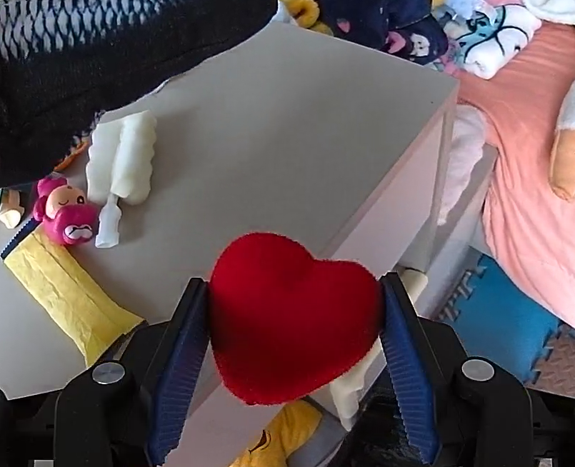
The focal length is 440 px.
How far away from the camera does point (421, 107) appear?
1.016ft

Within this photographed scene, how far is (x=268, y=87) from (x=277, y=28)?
0.096 metres

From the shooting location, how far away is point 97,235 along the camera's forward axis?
27.3cm

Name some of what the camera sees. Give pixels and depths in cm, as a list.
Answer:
- red plush heart (295, 328): 10.8 cm
- yellow pouch (65, 292): 24.9 cm

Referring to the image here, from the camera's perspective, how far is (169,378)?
8.1 cm

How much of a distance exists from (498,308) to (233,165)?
85.9 centimetres

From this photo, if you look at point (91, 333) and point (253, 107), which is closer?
point (91, 333)

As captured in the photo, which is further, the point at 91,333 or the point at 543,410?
the point at 91,333

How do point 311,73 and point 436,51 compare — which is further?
point 436,51

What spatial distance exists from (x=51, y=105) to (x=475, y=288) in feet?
3.338

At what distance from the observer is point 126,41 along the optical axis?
0.427 feet

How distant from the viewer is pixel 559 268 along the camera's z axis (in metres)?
0.727

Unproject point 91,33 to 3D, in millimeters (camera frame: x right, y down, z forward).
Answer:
(-67, -65, 125)

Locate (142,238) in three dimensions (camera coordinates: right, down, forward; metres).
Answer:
(-0.097, 0.005, 0.284)

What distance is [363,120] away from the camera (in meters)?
0.311

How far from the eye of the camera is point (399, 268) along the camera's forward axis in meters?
0.580

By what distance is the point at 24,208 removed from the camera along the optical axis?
0.313 metres

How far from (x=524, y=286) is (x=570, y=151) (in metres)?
0.378
